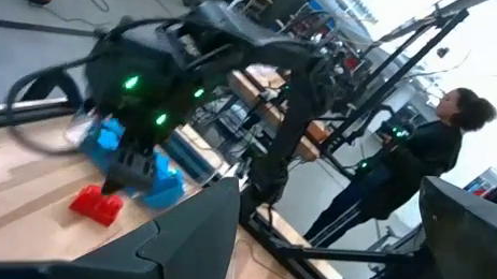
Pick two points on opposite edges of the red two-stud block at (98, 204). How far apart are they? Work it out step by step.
Physical size ≈ 6.0 cm
Edges: (79, 195), (117, 214)
Apparent size = √((117 − 79)² + (214 − 195)²) = 42 px
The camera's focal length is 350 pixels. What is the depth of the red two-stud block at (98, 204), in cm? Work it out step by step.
Depth = focal length × physical size ÷ apparent size = 350 × 6.0 ÷ 42 = 50.0 cm
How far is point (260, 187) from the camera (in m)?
0.792
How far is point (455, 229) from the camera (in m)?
0.086
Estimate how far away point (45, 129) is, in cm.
57.3
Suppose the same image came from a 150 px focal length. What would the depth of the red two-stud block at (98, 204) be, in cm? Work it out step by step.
Depth = focal length × physical size ÷ apparent size = 150 × 6.0 ÷ 42 = 21.4 cm
